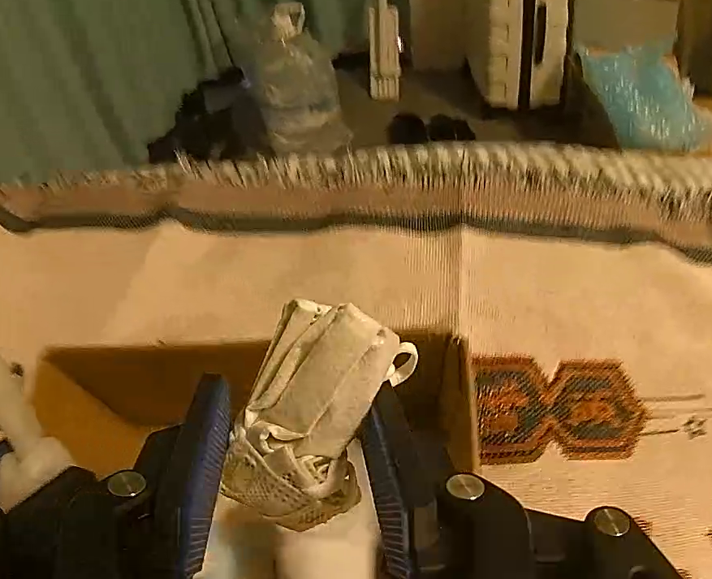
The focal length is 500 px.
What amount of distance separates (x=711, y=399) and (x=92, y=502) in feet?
1.19

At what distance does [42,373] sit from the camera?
0.745 feet

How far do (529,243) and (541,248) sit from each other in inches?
0.41

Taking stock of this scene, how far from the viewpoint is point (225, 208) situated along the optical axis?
1.351 feet

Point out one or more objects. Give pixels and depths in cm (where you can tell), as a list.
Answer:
- water jug (296, 81)
- white suitcase (515, 16): 129.1 cm

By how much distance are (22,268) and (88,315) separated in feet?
0.39

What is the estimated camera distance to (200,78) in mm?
1918

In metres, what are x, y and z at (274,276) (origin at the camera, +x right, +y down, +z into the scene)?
(-0.061, -0.010, 0.372)

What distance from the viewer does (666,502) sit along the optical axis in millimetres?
249

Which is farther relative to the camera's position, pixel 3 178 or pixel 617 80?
pixel 617 80

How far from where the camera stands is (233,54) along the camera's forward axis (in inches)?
74.28

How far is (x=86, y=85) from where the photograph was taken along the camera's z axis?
1220 millimetres

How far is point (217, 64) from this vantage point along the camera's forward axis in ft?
6.31

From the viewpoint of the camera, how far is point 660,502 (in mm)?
250

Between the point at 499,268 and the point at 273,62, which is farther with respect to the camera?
the point at 273,62

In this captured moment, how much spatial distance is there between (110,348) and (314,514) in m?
0.16

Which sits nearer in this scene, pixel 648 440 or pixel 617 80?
pixel 648 440

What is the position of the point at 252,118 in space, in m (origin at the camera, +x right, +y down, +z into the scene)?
(-0.353, -0.599, 1.655)
